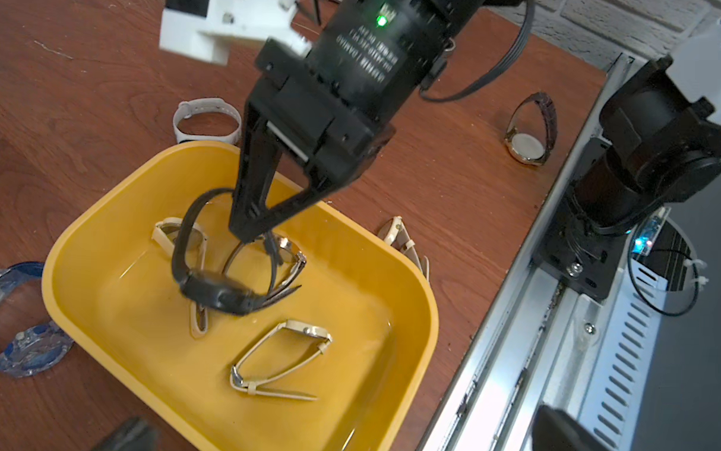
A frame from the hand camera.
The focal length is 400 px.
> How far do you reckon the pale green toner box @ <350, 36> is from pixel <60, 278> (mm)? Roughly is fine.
This photo doesn't show any pale green toner box.
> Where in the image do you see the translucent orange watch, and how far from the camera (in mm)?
I don't see the translucent orange watch anywhere in the frame.
> Give the pixel coordinates of the shallow yellow plastic storage box.
<108, 308>
